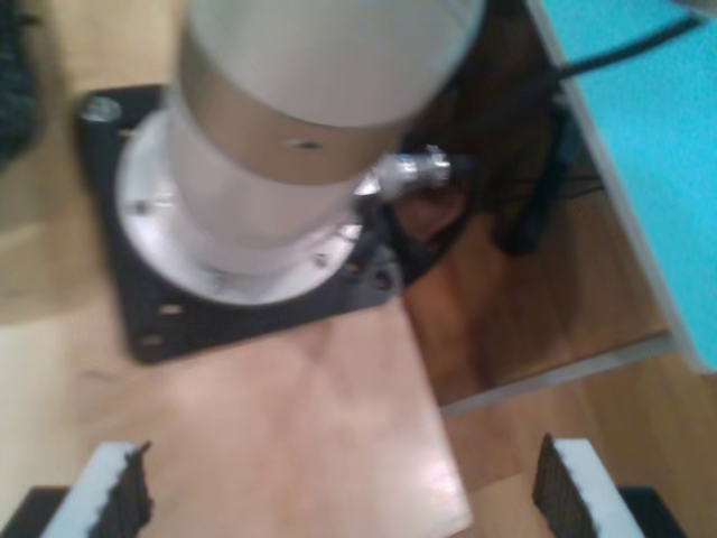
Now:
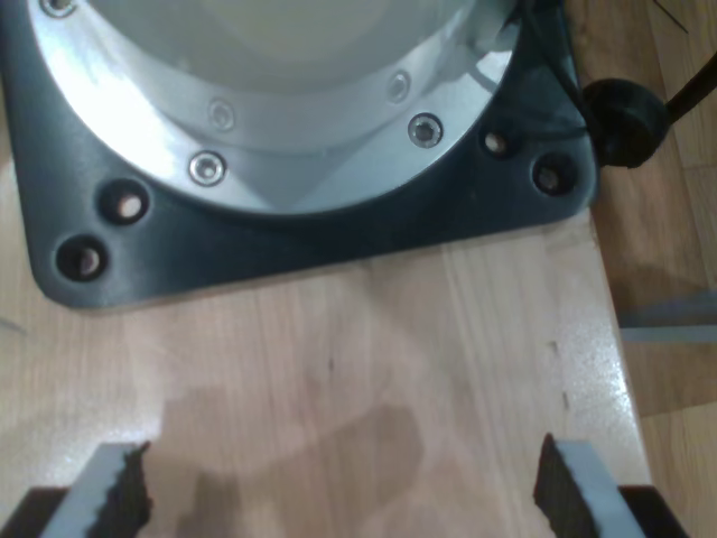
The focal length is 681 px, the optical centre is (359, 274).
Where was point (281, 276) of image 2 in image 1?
[250, 340]
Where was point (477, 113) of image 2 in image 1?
[345, 252]
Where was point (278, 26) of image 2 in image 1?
moved
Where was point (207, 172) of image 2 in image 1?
[216, 286]
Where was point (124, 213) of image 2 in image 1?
[171, 312]
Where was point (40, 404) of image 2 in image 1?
[125, 417]
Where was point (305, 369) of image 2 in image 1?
[266, 388]
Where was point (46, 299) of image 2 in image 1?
[128, 361]
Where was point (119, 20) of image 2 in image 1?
moved
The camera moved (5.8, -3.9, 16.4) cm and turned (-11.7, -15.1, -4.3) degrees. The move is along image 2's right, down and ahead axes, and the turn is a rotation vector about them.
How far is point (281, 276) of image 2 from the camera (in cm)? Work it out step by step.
Match in image 1: (250, 340)
Lens distortion: small
Without the rotation = (250, 340) rotated by (11.7, 15.1, 4.3) degrees = (432, 198)
Parallax in x = 432 - 281 = 151 px
Pixels from centre = 432 - 359 = 73 px
Depth = (focal length * move right - pixels from centre * move ahead) / parallax = (681 * 5.8 - 73 * 16.4) / 151 = (3949.8 - 1197.2) / 151 = 2752.6 / 151 = 18.2 cm
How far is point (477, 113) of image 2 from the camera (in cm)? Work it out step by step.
Match in image 1: (345, 252)
Lens distortion: small
Without the rotation = (345, 252) rotated by (11.7, 15.1, 4.3) degrees = (538, 112)
Parallax in x = 538 - 477 = 61 px
Pixels from centre = 538 - 359 = 179 px
Depth = (focal length * move right - pixels from centre * move ahead) / parallax = (681 * 5.8 - 179 * 16.4) / 61 = (3949.8 - 2935.6) / 61 = 1014.2 / 61 = 16.6 cm
